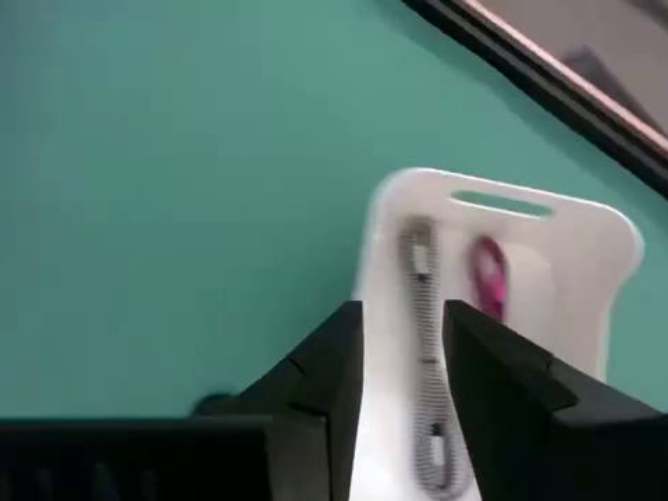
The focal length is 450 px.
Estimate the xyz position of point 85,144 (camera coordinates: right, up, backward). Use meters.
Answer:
(-0.165, 0.071, -0.315)

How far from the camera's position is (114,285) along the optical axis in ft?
0.971

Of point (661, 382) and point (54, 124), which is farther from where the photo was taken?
point (54, 124)

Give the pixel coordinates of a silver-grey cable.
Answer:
[423, 347]

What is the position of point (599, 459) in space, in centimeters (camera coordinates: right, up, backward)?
(2.9, -2.3, -4.7)

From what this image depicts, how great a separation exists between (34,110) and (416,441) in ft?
1.085

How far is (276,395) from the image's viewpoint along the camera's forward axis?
6.4cm

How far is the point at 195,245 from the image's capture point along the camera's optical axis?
298 mm

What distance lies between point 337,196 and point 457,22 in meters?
0.153

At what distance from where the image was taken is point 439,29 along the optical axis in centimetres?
32.4

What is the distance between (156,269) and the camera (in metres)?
0.297

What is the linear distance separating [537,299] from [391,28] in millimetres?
217

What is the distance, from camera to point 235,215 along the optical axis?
30.2 centimetres

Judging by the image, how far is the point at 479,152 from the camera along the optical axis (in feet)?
0.996

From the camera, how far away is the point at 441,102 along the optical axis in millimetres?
312

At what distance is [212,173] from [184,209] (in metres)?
0.030

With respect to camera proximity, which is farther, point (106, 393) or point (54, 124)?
point (54, 124)

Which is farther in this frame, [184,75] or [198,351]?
[184,75]

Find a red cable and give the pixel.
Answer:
(487, 273)
